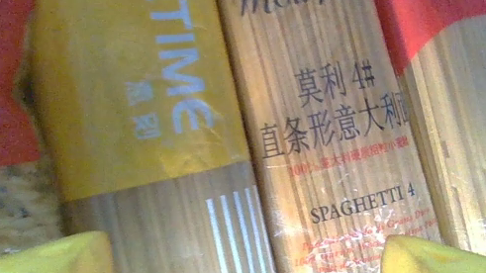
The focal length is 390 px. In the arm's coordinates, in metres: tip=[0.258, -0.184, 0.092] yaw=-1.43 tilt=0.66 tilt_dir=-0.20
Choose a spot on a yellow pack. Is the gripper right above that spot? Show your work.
Yellow pack: pixel (134, 118)
Where the gripper would land: (211, 224)
Error right in the picture: about -0.030 m
Error up in the picture: about 0.040 m
Picture right, in the arm's axes = (cos(yaw), sin(yaw)) = (cos(-1.43), sin(-1.43)) = (0.140, -0.990)
Picture up, in the arm's axes = (-sin(yaw), cos(yaw)) = (0.990, 0.140)
Move = error right * picture right + error up * picture up = -0.030 * (0.140, -0.990) + 0.040 * (0.990, 0.140) = (0.035, 0.035) m
Goal = tip + move = (0.258, -0.184) + (0.035, 0.035) = (0.293, -0.149) m
Distance to move = sqrt(0.035^2 + 0.035^2) = 0.049 m
Lined up (within 0.02 m)? 0.049 >= 0.02, so no
